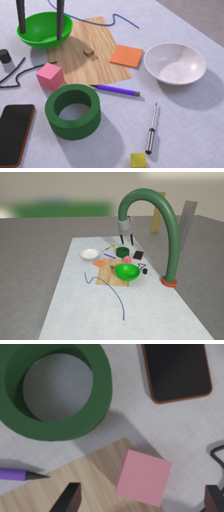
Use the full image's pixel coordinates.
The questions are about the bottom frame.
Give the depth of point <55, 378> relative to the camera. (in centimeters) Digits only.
30.2
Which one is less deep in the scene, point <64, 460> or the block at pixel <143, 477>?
block at pixel <143, 477>
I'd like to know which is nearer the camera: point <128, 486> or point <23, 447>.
point <128, 486>
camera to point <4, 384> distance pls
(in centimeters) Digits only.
25.4
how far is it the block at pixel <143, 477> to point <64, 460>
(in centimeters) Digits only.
9.0
